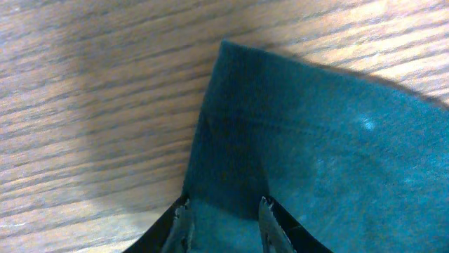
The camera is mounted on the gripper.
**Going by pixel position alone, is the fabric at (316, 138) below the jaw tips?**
no

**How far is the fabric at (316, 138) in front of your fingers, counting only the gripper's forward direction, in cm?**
0.8

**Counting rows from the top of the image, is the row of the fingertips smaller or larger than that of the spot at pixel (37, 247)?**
smaller

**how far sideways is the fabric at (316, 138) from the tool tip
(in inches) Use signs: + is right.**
1.4

